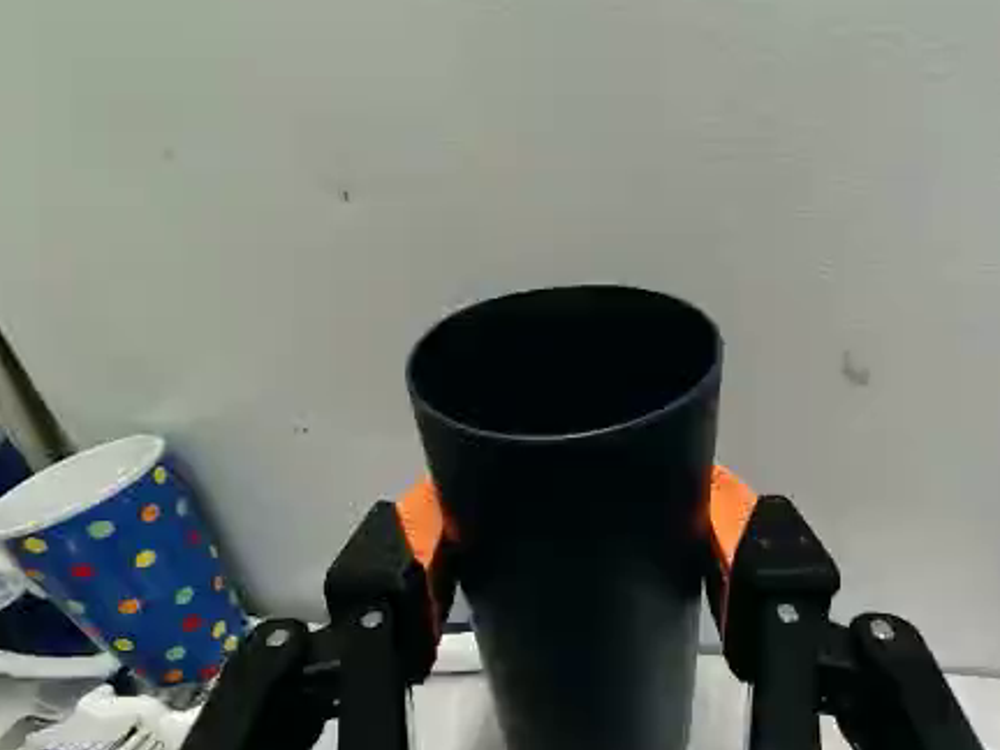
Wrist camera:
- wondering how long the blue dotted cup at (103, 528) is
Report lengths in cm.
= 15.3
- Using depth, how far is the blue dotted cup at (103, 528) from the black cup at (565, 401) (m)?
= 0.273
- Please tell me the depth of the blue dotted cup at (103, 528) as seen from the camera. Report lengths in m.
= 0.283
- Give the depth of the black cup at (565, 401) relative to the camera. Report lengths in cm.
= 17.8
